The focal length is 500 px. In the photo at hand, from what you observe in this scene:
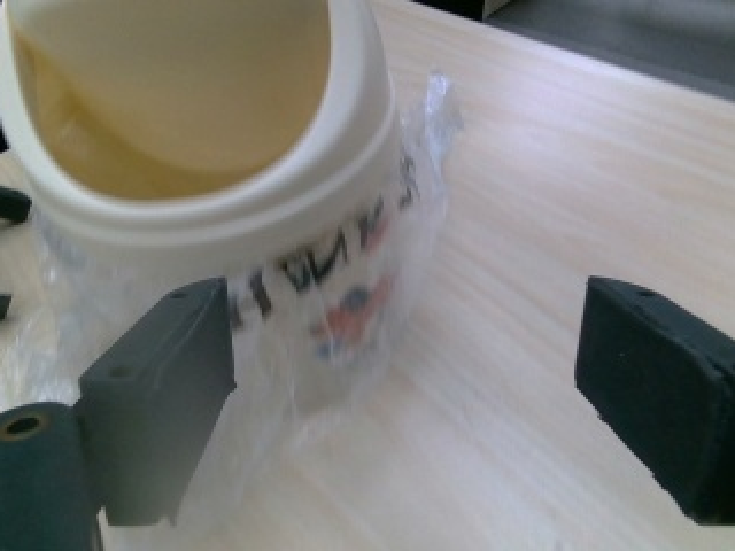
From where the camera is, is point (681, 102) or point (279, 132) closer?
point (279, 132)

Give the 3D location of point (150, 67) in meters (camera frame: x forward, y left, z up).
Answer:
(0.156, 0.069, 0.066)

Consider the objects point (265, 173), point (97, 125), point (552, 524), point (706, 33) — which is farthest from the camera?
point (706, 33)

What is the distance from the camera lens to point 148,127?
172mm

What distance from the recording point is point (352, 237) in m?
0.174

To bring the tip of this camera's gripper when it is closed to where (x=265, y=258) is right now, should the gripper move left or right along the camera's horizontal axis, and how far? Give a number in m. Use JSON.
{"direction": "left", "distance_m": 0.039}

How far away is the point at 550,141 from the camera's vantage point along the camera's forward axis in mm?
355

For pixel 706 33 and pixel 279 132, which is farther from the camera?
pixel 706 33

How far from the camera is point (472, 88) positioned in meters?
0.407

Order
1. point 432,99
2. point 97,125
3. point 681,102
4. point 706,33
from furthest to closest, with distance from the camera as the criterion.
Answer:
point 706,33
point 681,102
point 432,99
point 97,125

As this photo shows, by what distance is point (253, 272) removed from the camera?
0.156 m

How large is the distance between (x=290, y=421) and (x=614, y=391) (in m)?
0.186

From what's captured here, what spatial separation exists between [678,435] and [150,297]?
15.2 centimetres

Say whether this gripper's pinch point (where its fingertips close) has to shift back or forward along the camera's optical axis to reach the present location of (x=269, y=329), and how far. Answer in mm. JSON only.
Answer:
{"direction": "forward", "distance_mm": 59}

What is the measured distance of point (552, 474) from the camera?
21.7 cm

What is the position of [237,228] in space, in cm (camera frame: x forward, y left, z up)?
(14.4, 3.8, 1.4)

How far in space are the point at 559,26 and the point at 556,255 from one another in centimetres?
185.9

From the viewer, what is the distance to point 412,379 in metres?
0.253

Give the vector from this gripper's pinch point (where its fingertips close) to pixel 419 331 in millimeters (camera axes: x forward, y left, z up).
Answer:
(157, -20, -22)

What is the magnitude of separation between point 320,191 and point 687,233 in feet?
0.805

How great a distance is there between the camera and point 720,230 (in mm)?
289

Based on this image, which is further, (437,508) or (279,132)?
(437,508)

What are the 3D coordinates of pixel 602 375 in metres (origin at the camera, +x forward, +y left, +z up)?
(0.091, -0.043, -0.018)

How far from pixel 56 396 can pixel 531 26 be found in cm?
202.0

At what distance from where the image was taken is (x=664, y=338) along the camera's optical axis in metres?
0.076

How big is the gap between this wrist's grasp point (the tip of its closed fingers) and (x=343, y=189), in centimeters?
5.9

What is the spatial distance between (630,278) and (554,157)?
11.0 cm
